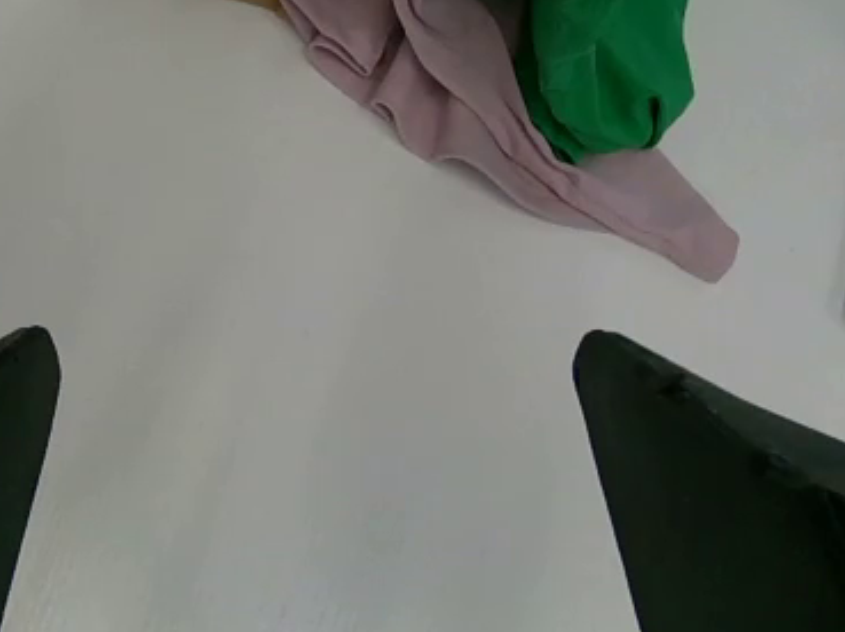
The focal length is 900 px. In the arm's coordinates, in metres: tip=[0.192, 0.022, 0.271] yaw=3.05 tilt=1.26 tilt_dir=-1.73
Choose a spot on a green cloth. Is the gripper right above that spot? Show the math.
Green cloth: at (614, 65)
Where the gripper would land: (207, 513)
Offset right in the image ≈ 0.189 m
Offset up in the image ≈ 0.220 m
Image right, in the arm's axes = (cos(yaw), sin(yaw)) = (cos(3.05), sin(3.05)) = (-0.996, 0.091)
Image up, in the arm's axes = (-sin(yaw), cos(yaw)) = (-0.091, -0.996)
Move = offset right × image right + offset up × image up = 0.189 × (-0.996, 0.091) + 0.220 × (-0.091, -0.996) = (-0.208, -0.202) m
Target = tip + move = (0.192, 0.022) + (-0.208, -0.202) = (-0.016, -0.180) m
Length of the move = √((-0.208)² + (-0.202)²) = 0.290 m
Lined up (within 0.02 m)? 0.290 ≥ 0.02, so no
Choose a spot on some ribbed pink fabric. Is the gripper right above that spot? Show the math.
Ribbed pink fabric: at (390, 24)
Where the gripper would land: (207, 513)
Offset right in the image ≈ 0.074 m
Offset up in the image ≈ 0.241 m
Image right, in the arm's axes = (cos(yaw), sin(yaw)) = (cos(3.05), sin(3.05)) = (-0.996, 0.091)
Image up, in the arm's axes = (-sin(yaw), cos(yaw)) = (-0.091, -0.996)
Move = offset right × image right + offset up × image up = 0.074 × (-0.996, 0.091) + 0.241 × (-0.091, -0.996) = (-0.096, -0.233) m
Target = tip + move = (0.192, 0.022) + (-0.096, -0.233) = (0.096, -0.211) m
Length of the move = √((-0.096)² + (-0.233)²) = 0.252 m
Lined up (within 0.02 m)? 0.252 ≥ 0.02, so no
